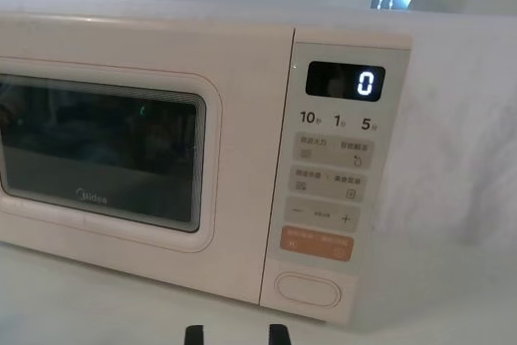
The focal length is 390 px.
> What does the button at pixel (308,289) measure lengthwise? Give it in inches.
about 2.2 in
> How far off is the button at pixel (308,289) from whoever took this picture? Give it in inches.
about 13.4 in
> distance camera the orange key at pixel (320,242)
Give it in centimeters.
about 32.3 cm
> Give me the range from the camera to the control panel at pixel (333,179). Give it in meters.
about 0.302 m
